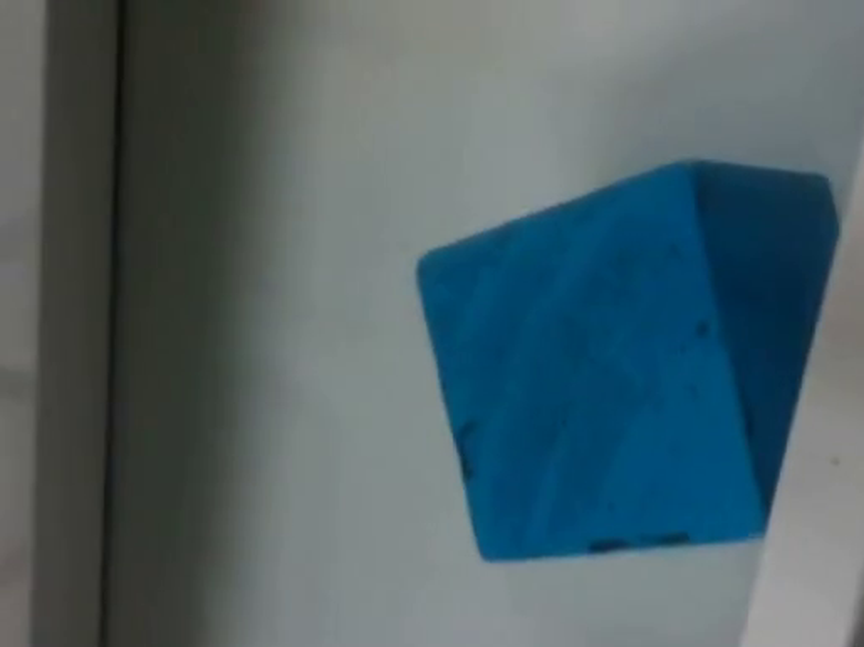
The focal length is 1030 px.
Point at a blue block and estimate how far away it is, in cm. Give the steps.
Pixel: (618, 369)
Opposite edges: (621, 181), (654, 546)
Span in pixels = √((654 − 621)² + (546 − 181)²) = 366 px
Real span ≈ 5.0 cm
Distance = focal length × real span ÷ span in pixels = 1030 × 5.0 ÷ 366 = 14.1 cm
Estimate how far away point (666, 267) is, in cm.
13.6
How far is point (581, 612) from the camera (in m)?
0.22
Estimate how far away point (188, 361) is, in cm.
28.0
